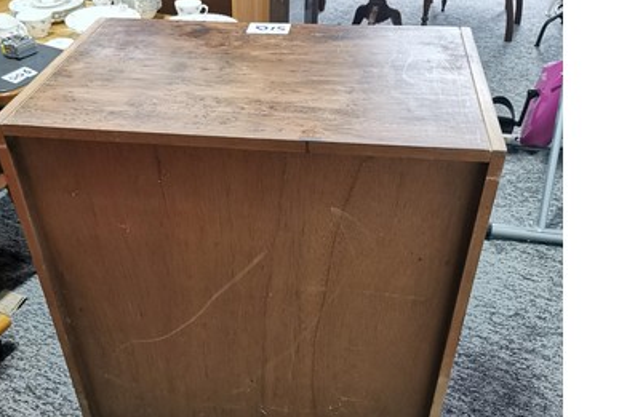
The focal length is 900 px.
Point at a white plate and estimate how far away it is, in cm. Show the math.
Location: (95, 15)
Edges: (64, 21), (135, 10)
Apparent size = √((135 - 64)² + (21 - 10)²) = 72 px
Real size ≈ 25.9 cm
Depth = focal length · real size / apparent size = 900 · 25.9 / 72 = 323.8 cm
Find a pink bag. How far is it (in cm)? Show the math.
Location: (543, 107)
Edges: (531, 146), (555, 61)
Apparent size = √((555 - 531)² + (146 - 61)²) = 88 px
Real size ≈ 36.0 cm
Depth = focal length · real size / apparent size = 900 · 36.0 / 88 = 368.2 cm
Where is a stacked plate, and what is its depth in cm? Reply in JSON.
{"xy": [53, 8], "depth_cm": 331.1}
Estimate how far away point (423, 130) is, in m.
2.038
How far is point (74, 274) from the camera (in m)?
2.311
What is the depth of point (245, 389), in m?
2.468
